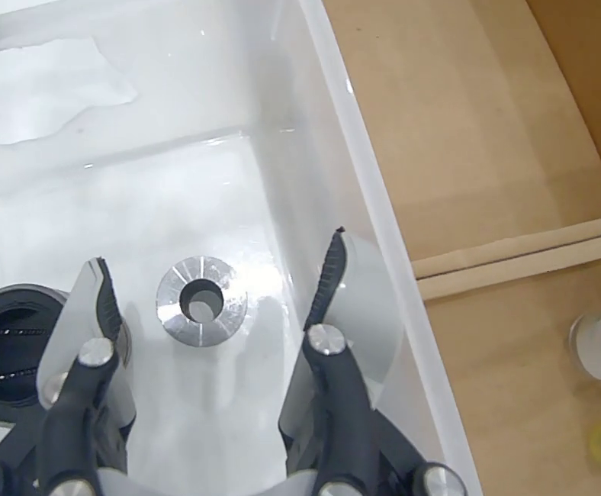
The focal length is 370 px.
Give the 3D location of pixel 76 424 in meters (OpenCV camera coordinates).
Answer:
(-0.043, 0.035, 0.062)

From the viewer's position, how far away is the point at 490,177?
24.2 cm

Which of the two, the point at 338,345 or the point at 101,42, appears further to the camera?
the point at 101,42

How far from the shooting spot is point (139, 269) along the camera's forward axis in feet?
0.629

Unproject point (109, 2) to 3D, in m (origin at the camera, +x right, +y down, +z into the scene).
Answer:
(-0.067, -0.087, 0.118)

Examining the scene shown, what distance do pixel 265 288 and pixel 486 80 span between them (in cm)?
19.7

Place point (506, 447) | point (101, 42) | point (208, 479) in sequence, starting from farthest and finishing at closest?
point (506, 447) > point (208, 479) > point (101, 42)

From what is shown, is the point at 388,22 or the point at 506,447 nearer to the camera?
the point at 506,447

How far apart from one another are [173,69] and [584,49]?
25.5 centimetres

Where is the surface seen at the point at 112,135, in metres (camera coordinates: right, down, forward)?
(-0.102, -0.061, 0.183)

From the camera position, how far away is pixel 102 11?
0.118 meters

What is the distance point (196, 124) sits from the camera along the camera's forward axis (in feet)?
0.661

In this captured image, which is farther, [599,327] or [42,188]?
[599,327]

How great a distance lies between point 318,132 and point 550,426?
0.676 ft

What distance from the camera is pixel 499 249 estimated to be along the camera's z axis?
0.521ft

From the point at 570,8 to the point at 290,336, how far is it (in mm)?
271

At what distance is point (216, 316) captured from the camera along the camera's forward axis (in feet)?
0.480

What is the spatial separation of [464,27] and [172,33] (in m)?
0.211

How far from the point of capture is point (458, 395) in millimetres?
210

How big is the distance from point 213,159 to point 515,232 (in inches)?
7.23

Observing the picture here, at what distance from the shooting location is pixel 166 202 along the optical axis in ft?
0.665

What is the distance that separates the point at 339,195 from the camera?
0.443ft

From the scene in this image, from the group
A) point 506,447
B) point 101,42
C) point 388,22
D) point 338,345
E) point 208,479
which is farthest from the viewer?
point 388,22
